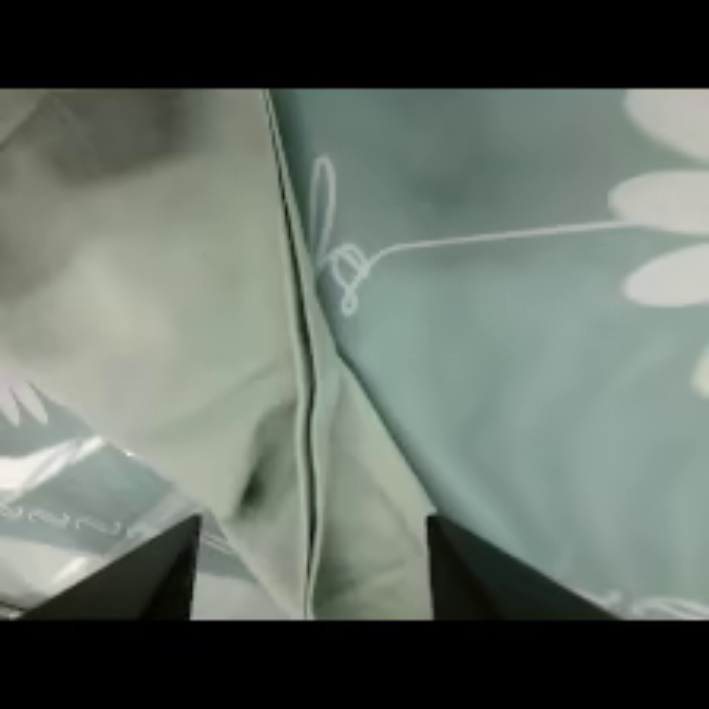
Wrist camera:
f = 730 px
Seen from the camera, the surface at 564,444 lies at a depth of 21.3 cm.
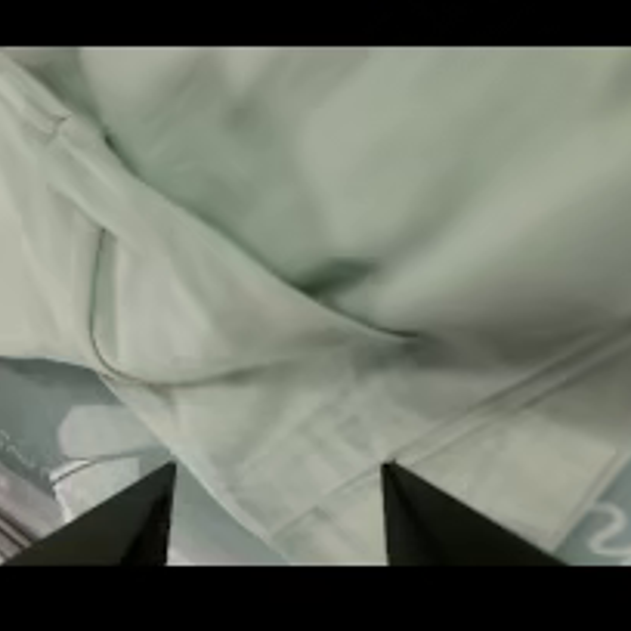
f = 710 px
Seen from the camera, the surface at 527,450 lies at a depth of 17.1 cm.
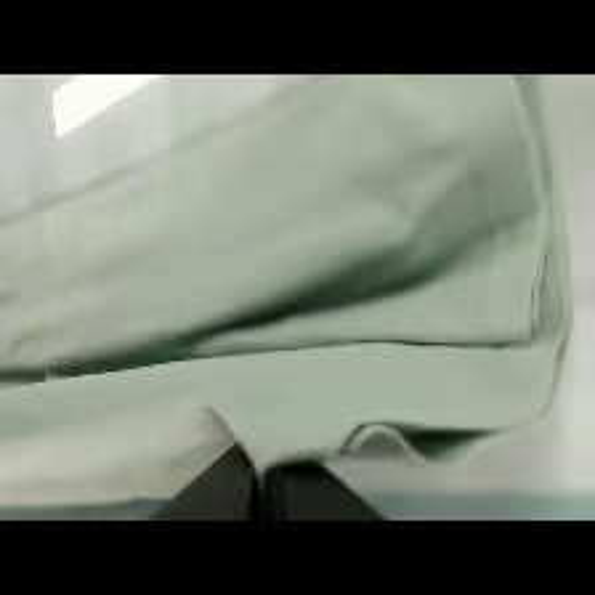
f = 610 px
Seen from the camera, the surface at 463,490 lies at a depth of 27.1 cm.
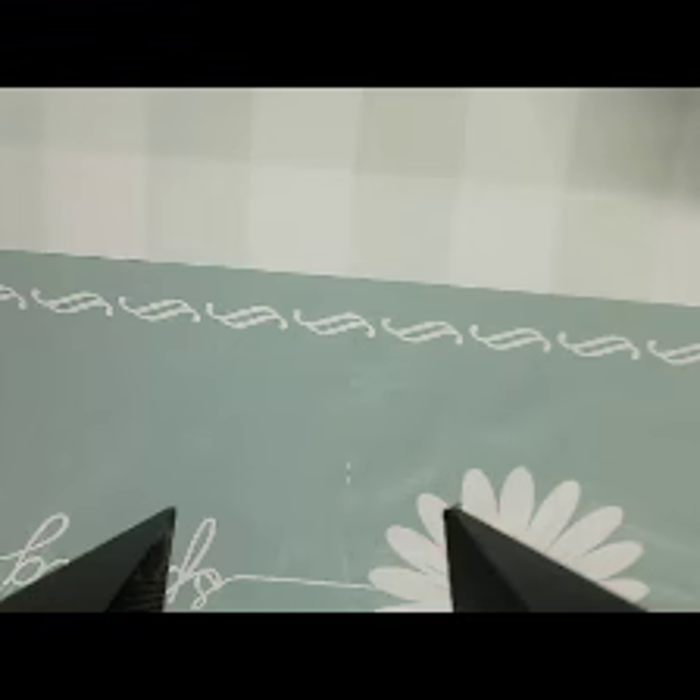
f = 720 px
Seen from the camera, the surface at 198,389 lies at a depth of 29.7 cm.
